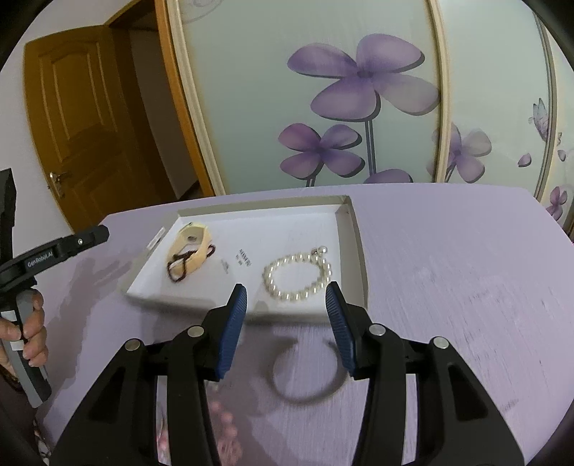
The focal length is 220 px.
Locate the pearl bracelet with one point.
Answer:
[298, 276]

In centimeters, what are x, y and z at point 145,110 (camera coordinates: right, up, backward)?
(-119.5, 103.3, -137.4)

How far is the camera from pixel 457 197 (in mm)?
307

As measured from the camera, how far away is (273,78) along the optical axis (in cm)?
54.1

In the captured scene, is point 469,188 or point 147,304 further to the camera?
point 469,188

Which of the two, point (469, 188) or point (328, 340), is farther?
point (469, 188)

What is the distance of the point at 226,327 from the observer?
8.2cm

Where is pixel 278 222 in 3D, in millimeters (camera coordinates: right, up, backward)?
(-12, 14, -324)

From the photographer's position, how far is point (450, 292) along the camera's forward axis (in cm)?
18.1

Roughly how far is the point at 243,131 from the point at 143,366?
71.8 cm

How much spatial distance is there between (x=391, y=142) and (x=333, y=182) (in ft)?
0.82

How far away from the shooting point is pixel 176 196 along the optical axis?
2.00 metres

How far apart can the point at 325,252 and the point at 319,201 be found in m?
0.09

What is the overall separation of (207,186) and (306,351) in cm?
73.6

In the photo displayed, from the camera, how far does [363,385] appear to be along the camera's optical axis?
136 millimetres

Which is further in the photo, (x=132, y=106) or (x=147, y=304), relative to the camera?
(x=132, y=106)

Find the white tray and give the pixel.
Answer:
(353, 229)

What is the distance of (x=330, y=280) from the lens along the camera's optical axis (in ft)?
0.74

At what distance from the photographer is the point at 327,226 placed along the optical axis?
0.30m
